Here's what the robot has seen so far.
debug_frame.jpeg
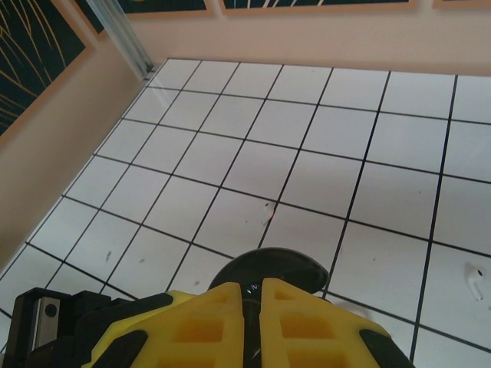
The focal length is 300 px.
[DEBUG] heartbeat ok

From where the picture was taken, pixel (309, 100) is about 21.2 in away.
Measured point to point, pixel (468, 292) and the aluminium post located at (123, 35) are 31.2 in apart.
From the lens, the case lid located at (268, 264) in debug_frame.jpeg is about 4.6 in away.
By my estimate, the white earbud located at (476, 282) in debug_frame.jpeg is 13.0 in from the camera.
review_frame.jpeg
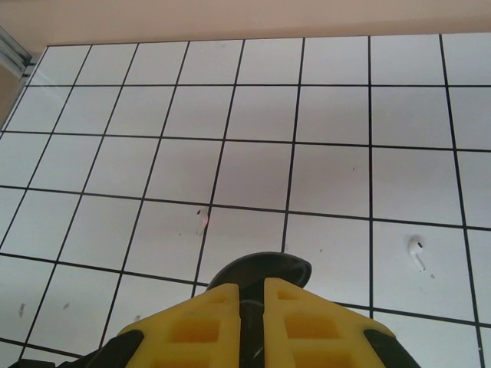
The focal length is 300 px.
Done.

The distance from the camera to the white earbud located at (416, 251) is 13.2 in.
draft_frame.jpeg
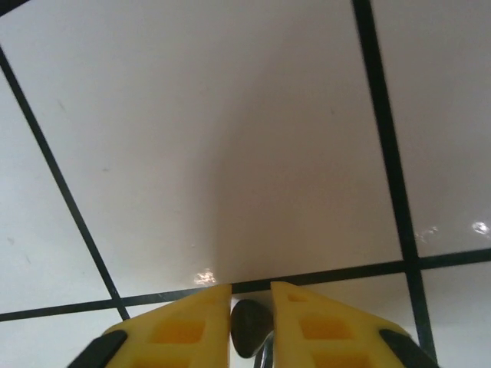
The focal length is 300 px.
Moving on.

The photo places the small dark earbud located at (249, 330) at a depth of 3.6 in.
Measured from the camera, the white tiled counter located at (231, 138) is 3.2 in away.
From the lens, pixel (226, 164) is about 3.3 in away.
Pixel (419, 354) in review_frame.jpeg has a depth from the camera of 11.7 in.
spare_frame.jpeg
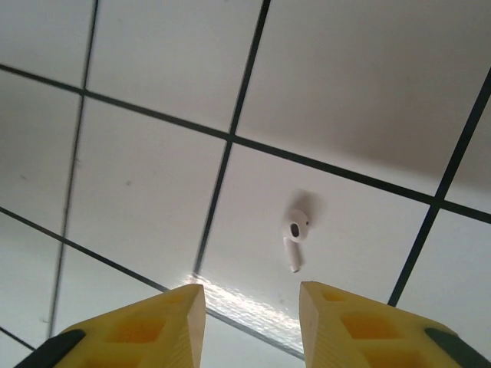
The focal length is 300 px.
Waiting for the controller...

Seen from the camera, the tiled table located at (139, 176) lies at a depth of 7.0 in.
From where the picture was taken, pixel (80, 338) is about 2.4 in away.
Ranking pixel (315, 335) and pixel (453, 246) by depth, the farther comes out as pixel (453, 246).
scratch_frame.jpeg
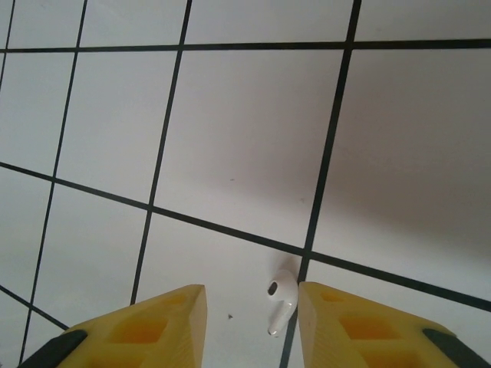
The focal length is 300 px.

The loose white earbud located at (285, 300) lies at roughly 5.7 in from the camera.
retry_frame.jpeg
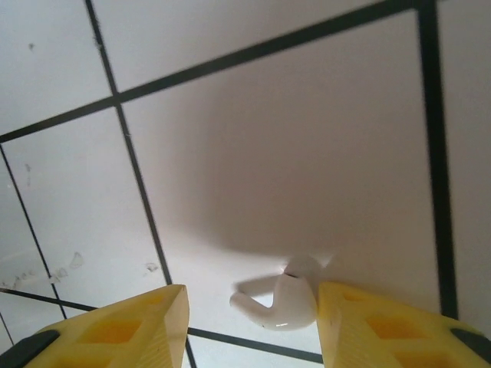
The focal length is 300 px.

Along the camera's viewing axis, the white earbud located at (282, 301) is 3.8 in out.
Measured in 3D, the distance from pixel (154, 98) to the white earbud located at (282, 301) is 3.1 in.
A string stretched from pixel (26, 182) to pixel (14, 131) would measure 1.1 in.
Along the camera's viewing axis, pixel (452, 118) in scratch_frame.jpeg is 4.8 in out.
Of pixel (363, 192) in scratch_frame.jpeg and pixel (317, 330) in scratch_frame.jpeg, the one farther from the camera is pixel (363, 192) in scratch_frame.jpeg.
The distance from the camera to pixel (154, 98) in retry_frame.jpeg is 4.1 in.
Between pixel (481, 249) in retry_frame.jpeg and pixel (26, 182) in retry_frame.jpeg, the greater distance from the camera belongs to pixel (26, 182) in retry_frame.jpeg.
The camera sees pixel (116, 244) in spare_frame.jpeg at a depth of 7.5 in.
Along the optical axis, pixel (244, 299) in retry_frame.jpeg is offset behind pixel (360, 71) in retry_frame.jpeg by 1.4 in.
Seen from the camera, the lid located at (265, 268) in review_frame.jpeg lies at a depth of 4.5 in.
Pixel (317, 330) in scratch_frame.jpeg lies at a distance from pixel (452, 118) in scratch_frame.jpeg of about 4.2 in.
